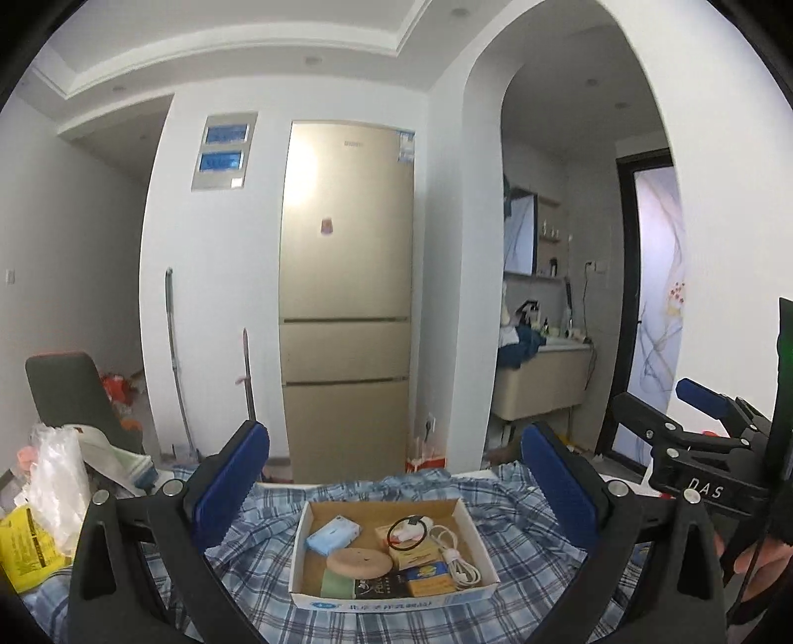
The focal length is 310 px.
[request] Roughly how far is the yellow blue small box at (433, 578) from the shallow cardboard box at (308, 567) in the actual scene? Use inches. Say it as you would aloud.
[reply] six inches
